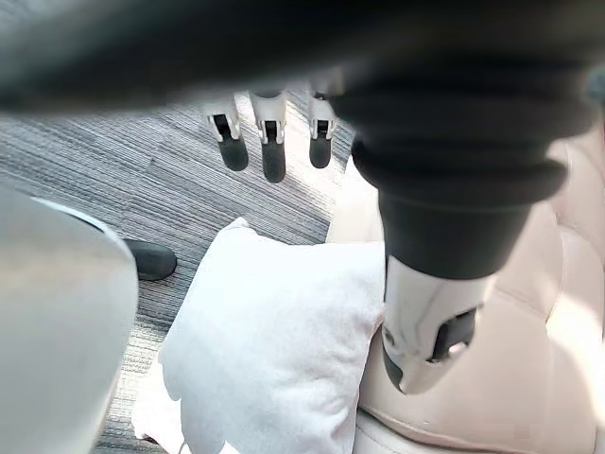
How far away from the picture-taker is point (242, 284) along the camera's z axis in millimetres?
446

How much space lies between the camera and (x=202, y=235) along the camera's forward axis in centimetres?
55.4

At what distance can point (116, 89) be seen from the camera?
62mm

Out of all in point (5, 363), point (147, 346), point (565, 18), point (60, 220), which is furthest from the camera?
point (147, 346)

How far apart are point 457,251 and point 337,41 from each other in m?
0.050

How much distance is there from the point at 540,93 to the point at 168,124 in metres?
0.623

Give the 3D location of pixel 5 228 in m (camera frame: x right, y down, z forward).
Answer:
(-0.099, -0.002, 0.092)

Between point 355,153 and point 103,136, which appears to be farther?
point 103,136

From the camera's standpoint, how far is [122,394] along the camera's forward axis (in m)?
0.455

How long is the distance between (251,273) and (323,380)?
205 millimetres

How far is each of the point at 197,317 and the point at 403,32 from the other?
48.8 cm

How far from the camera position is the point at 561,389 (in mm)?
406

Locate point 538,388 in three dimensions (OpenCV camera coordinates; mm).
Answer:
(290, 194, 360)

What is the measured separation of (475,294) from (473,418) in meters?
0.326

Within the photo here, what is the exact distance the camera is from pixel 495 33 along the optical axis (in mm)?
44

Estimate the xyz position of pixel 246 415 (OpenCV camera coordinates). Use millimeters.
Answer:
(-70, 197, 313)

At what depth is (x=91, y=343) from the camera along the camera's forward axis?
8.8cm

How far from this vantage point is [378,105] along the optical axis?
54 mm

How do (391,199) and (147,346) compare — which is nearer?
(391,199)

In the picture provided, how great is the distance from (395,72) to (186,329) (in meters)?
0.498

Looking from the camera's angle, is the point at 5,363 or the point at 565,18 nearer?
the point at 565,18

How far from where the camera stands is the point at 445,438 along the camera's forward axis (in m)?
0.307

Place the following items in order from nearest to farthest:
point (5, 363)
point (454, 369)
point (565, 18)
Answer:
point (565, 18), point (5, 363), point (454, 369)
